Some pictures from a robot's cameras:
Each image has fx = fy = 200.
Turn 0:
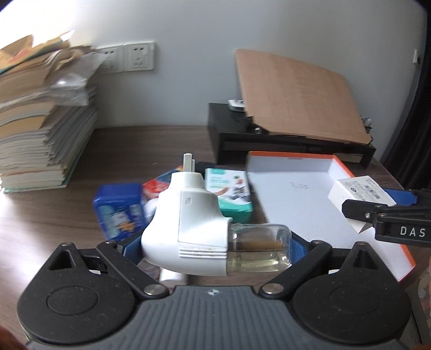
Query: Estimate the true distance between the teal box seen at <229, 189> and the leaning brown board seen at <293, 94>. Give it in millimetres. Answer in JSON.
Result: {"estimate_mm": 311}
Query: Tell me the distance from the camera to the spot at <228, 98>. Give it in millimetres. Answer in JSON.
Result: {"estimate_mm": 548}
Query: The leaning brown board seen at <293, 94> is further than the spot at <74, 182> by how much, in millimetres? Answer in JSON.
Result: {"estimate_mm": 98}
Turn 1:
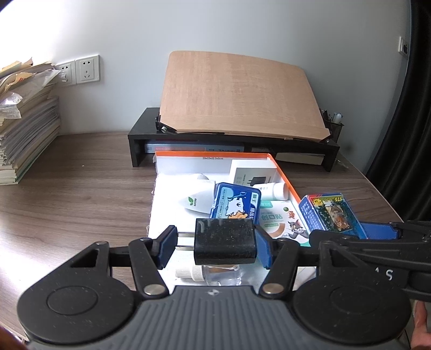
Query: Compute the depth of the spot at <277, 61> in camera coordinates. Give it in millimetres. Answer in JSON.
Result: {"estimate_mm": 486}
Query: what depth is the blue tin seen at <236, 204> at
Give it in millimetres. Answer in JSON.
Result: {"estimate_mm": 249}
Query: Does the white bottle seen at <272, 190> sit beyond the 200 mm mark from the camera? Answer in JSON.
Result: {"estimate": true}
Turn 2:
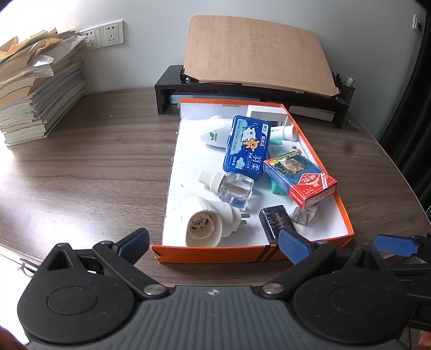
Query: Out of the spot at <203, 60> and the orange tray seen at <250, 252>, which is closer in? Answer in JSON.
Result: {"estimate": "orange tray seen at <250, 252>"}
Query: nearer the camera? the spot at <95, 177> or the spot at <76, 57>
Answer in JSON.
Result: {"estimate": "spot at <95, 177>"}
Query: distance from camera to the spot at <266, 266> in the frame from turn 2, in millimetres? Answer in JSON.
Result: {"estimate_mm": 213}
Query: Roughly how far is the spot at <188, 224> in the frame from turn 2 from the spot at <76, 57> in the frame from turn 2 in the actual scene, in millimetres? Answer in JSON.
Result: {"estimate_mm": 721}
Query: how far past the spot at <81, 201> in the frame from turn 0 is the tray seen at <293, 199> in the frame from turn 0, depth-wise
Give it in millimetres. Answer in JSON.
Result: {"estimate_mm": 56}
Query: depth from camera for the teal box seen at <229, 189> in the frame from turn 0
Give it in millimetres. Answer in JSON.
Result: {"estimate_mm": 324}
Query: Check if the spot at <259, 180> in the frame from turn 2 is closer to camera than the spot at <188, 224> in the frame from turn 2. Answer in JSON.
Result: {"estimate": false}
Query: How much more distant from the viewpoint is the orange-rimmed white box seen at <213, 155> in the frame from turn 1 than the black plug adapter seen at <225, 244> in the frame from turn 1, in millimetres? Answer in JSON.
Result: {"estimate_mm": 255}
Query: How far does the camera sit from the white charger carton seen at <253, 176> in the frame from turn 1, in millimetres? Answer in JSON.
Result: {"estimate_mm": 339}
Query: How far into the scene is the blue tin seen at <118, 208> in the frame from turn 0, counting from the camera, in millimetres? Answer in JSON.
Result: {"estimate_mm": 208}
